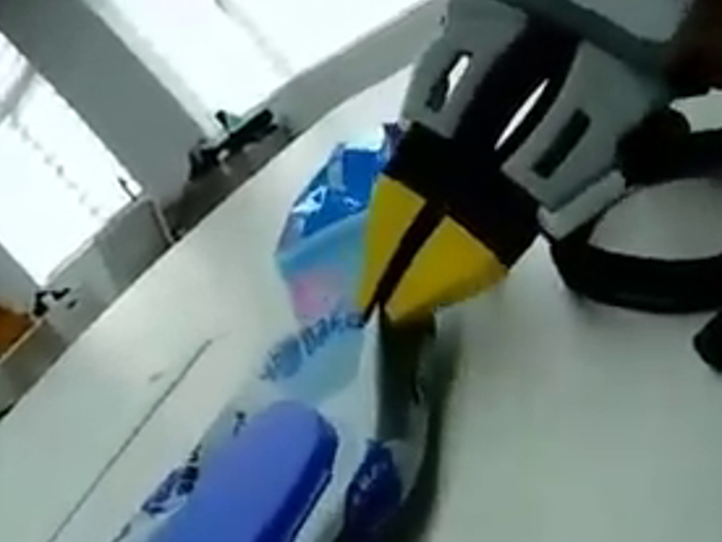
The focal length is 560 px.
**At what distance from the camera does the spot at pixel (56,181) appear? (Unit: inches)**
136.2

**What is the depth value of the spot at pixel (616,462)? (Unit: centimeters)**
12.6

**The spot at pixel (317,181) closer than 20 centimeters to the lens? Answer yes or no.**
No

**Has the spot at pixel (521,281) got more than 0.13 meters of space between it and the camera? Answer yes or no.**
Yes

